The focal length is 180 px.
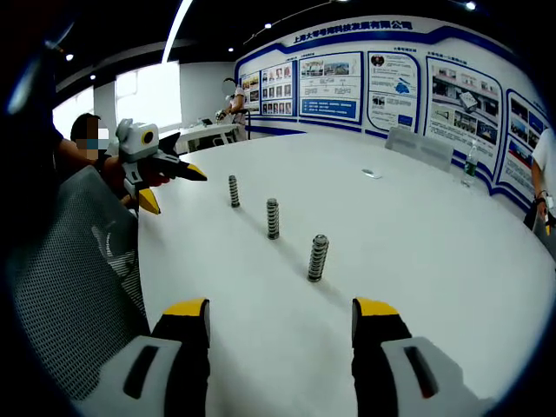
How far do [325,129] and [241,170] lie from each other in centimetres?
242.2

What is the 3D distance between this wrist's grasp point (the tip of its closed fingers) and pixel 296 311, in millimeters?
51

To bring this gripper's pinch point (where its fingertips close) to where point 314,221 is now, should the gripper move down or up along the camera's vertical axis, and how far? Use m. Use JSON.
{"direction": "up", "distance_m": 0.050}

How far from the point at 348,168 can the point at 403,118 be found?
1798mm

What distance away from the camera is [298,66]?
2.267 metres

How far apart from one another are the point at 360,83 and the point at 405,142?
1537mm

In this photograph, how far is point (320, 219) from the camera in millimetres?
298

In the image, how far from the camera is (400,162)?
658 mm

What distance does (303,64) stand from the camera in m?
2.181

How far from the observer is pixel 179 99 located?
3.098m

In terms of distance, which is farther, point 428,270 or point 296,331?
point 428,270

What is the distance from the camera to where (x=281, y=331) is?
0.472 ft

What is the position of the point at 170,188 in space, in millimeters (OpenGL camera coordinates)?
(-292, 66, -417)

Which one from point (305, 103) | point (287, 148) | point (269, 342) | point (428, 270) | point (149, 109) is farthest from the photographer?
point (149, 109)

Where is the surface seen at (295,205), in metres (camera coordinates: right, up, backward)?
(0.026, 0.016, -0.337)

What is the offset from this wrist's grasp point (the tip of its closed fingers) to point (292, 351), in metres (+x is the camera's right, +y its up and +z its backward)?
(0.005, -0.057, -0.001)

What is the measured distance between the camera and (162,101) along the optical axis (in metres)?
2.846

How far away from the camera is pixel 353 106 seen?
6.434 ft

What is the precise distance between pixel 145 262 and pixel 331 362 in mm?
261

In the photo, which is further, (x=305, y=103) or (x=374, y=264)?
(x=305, y=103)

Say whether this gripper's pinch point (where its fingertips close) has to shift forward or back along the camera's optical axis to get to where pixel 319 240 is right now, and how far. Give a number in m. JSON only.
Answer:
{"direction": "forward", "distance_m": 0.039}

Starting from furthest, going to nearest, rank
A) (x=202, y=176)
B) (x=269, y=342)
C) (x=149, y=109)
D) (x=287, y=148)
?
(x=149, y=109) → (x=287, y=148) → (x=202, y=176) → (x=269, y=342)

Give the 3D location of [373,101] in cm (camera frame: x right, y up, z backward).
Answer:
(111.0, 137.0, -171.3)

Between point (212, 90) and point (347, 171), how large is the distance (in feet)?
14.894

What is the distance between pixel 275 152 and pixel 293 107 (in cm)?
263.6

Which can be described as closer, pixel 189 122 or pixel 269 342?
pixel 269 342

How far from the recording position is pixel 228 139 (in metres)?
2.395
